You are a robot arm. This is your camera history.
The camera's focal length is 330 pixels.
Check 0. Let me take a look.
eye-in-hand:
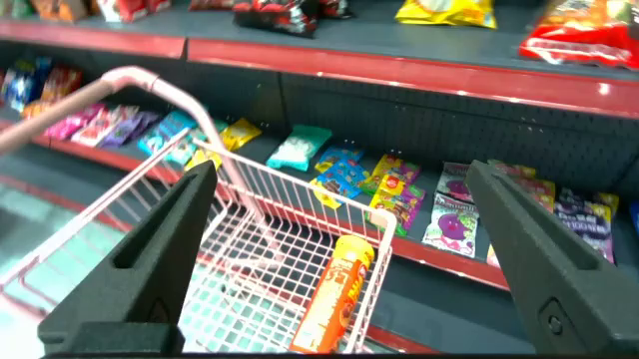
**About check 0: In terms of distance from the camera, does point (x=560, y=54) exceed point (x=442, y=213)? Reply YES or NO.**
NO

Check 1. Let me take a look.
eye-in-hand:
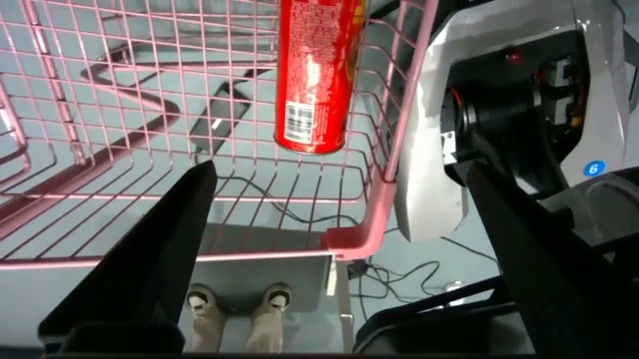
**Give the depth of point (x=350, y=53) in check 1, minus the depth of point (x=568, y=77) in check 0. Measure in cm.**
-14.5

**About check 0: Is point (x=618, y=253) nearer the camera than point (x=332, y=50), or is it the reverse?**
point (x=332, y=50)

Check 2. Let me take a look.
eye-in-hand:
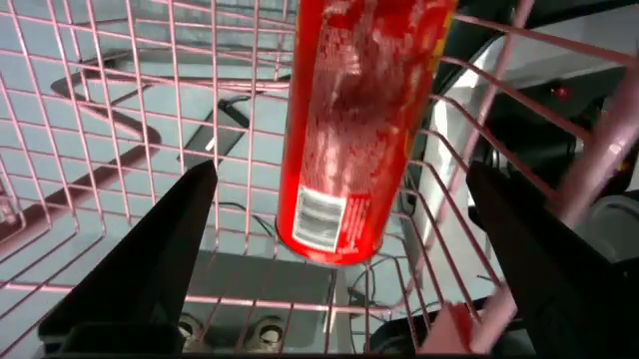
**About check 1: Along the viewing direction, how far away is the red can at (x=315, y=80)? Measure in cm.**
23.6

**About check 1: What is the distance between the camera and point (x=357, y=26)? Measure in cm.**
22.4

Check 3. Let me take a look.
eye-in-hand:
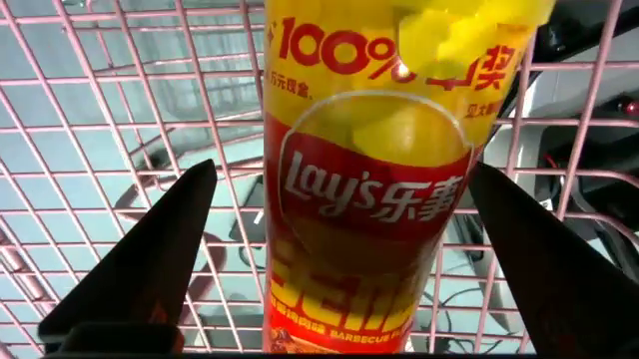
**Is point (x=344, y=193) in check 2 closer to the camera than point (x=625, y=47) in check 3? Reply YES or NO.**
YES

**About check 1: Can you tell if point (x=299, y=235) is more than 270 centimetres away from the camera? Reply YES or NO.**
NO

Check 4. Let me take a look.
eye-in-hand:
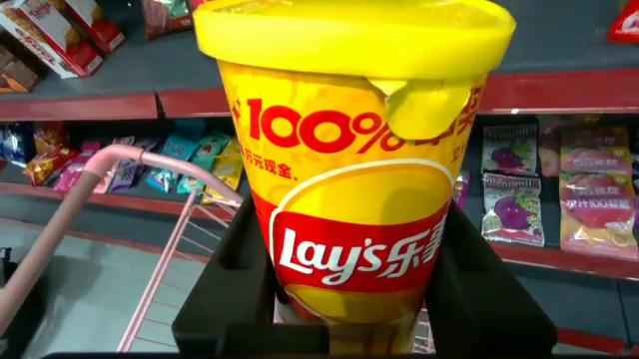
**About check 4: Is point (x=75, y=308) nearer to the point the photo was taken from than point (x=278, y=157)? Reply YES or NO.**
NO

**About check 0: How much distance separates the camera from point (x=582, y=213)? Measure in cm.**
66.9

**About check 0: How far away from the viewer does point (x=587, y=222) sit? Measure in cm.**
65.3

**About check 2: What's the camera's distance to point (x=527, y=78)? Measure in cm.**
55.6

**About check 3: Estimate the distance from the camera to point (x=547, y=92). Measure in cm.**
48.5

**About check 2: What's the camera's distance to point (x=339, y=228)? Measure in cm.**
15.3

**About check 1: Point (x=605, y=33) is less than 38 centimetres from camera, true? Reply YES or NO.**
NO

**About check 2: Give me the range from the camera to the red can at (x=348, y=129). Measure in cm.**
13.1

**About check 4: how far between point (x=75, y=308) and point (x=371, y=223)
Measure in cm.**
171.2

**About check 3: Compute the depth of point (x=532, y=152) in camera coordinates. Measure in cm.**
52.7

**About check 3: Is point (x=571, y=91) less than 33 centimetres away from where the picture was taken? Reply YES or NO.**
NO

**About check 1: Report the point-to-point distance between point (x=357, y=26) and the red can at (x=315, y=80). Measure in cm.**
4.8

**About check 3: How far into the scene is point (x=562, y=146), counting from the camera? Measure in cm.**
53.9

